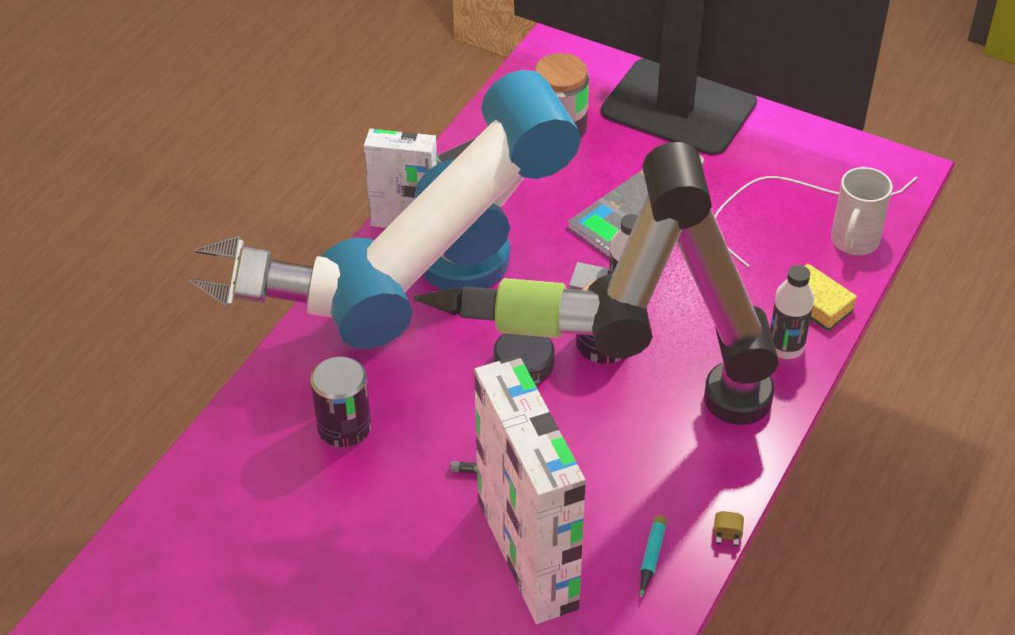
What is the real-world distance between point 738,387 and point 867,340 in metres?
1.142

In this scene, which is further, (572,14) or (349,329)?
(572,14)

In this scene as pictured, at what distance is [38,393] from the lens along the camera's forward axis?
322.2 centimetres

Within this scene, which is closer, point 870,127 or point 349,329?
point 349,329

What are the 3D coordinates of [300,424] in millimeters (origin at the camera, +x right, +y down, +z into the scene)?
(-284, 146, 2273)

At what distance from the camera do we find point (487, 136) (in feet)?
7.538

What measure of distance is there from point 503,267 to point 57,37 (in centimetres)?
195.4

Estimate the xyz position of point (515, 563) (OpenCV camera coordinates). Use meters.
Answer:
(0.009, 0.307, 2.073)

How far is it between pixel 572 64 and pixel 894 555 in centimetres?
107.3

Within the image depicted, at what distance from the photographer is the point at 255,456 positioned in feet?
7.337

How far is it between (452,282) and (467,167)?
0.208 metres

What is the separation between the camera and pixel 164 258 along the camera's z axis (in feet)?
11.375

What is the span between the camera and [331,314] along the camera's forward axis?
7.412ft

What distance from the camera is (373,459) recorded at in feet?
7.323

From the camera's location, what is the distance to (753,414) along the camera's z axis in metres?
2.252

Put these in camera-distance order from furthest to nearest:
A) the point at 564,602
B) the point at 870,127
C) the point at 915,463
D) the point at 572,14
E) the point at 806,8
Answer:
the point at 870,127
the point at 915,463
the point at 572,14
the point at 806,8
the point at 564,602

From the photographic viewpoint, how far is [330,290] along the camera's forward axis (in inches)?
88.50
